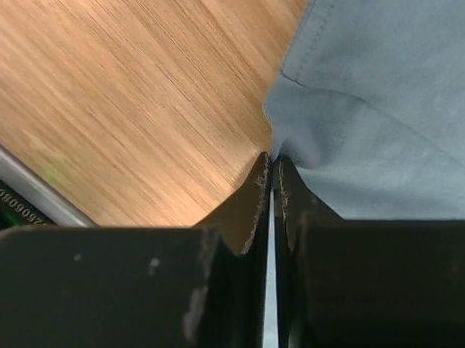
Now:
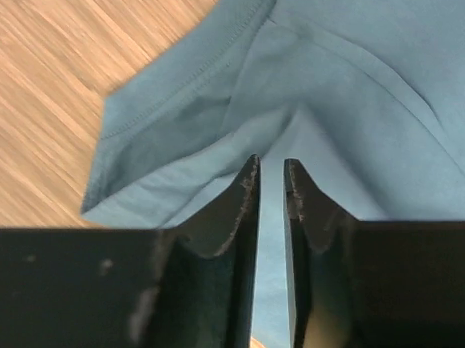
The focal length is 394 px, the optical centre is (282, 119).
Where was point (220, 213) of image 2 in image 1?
on the gripper
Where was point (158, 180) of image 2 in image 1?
out of view
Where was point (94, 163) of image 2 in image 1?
out of view
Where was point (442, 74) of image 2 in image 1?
out of view
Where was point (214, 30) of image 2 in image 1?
out of view
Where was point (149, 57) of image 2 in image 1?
out of view
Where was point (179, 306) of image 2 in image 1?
on the gripper
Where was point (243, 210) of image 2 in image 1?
on the gripper
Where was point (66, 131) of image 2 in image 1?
out of view
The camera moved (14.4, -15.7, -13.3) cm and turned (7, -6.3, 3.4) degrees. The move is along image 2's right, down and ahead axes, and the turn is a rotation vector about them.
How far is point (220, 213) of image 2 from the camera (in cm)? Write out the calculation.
Same point in image 1: it moves with the camera, so can't triangulate
Depth ≈ 9.2 cm
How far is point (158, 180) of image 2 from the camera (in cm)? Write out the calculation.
Same point in image 1: out of view, so can't triangulate
Depth ≈ 23.6 cm
